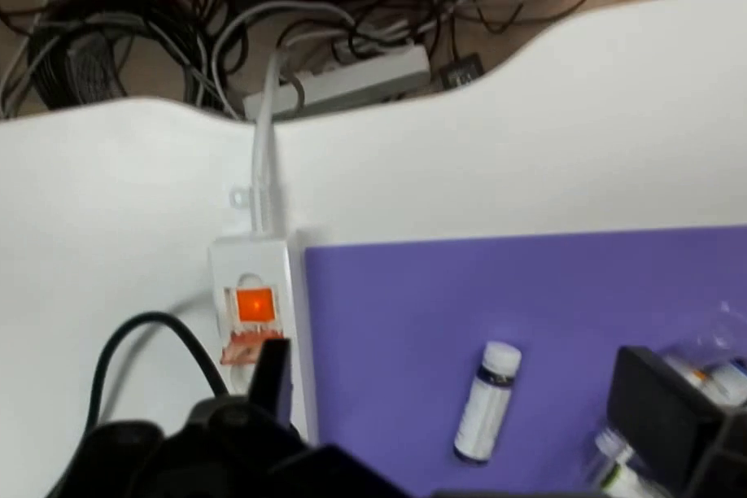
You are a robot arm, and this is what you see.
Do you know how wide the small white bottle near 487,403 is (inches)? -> 1.0in
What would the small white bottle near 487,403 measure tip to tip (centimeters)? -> 8.2cm
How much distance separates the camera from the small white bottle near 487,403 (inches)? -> 14.9in
